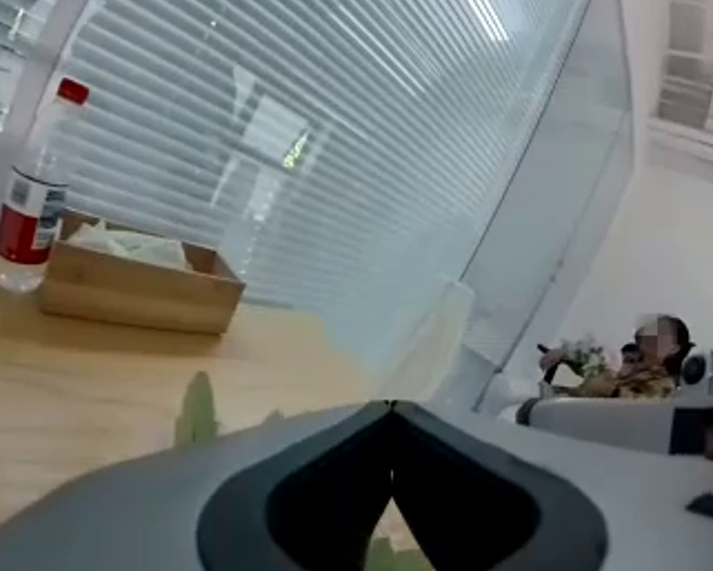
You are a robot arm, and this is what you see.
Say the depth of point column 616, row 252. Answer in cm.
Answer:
Close to 238.6 cm.
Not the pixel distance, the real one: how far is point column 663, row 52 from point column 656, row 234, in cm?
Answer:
That's roughly 154.3 cm.
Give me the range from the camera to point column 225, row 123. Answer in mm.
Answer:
I'd say 430 mm.
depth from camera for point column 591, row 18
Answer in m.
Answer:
The depth is 0.856 m.
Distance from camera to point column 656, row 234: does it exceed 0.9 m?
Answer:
Yes.
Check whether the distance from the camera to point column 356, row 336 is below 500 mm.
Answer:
No.
